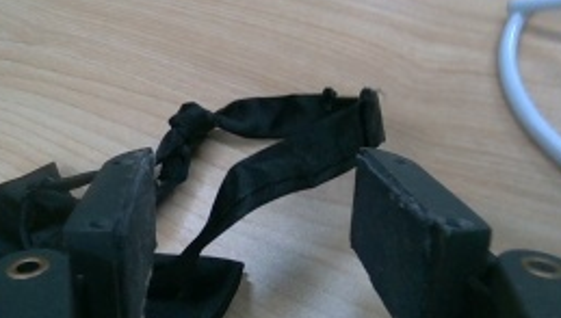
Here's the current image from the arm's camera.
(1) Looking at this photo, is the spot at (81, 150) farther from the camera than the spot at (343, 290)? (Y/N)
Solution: Y
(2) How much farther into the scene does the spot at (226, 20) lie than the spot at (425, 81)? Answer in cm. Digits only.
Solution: 3.8
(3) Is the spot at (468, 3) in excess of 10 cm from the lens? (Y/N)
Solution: Y
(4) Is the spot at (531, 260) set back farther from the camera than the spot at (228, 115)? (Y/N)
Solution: N
